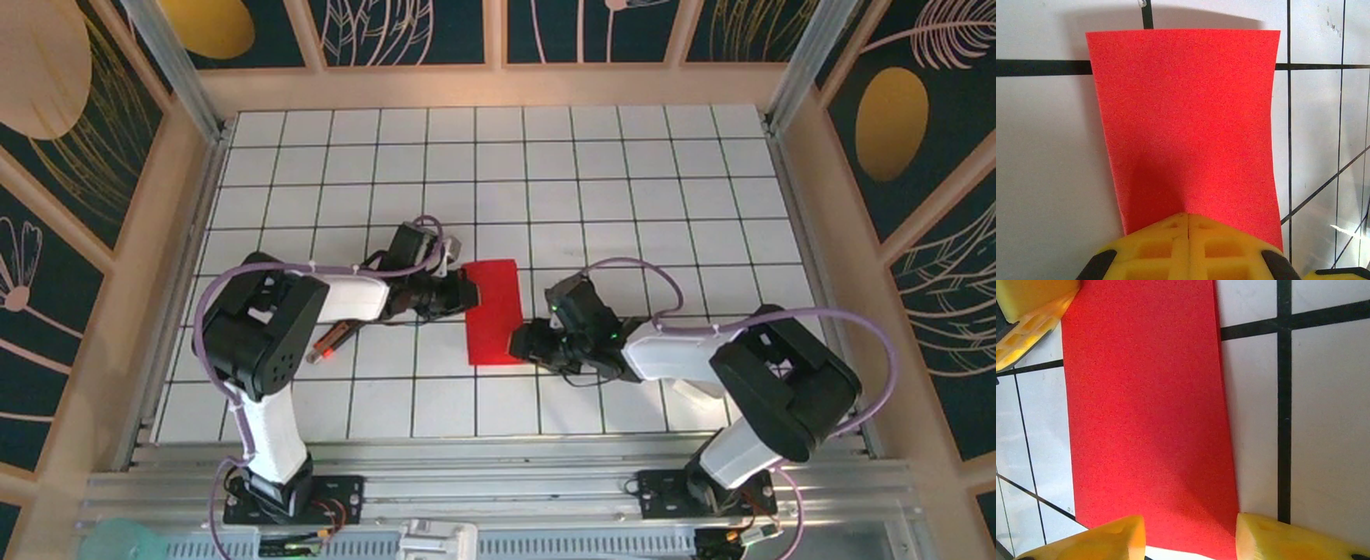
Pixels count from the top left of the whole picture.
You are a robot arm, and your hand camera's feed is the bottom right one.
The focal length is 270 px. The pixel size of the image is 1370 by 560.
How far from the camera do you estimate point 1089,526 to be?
0.163 meters

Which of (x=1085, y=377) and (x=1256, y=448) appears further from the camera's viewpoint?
(x=1085, y=377)

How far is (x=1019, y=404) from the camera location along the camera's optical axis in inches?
8.13

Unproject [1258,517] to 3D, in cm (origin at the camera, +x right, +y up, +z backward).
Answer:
(2.3, -3.0, -8.3)

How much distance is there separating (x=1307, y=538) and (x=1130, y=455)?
80 mm

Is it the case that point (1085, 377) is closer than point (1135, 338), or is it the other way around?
point (1135, 338)

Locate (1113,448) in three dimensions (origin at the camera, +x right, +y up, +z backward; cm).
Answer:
(-3.4, -1.4, -13.3)

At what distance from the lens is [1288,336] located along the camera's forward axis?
0.073 meters

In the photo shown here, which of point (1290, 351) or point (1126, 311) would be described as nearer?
point (1290, 351)

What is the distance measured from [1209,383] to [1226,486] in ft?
0.118

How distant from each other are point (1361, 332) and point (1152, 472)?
0.088m

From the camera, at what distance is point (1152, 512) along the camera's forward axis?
4.80 inches

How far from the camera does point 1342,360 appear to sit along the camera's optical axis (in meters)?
0.065

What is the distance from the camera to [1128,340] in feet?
0.371

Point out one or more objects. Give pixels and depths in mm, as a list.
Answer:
- paper (1143,399): 113 mm

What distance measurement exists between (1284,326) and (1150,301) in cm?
5.2

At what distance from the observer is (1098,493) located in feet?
0.491

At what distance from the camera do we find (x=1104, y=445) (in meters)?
0.138
